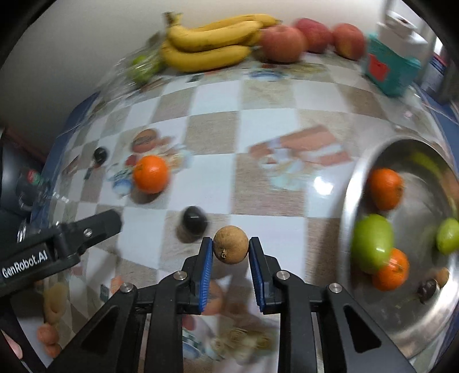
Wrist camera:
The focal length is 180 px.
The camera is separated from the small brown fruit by 0.111 m.
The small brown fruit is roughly 0.024 m across.
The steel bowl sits 0.104 m from the camera.
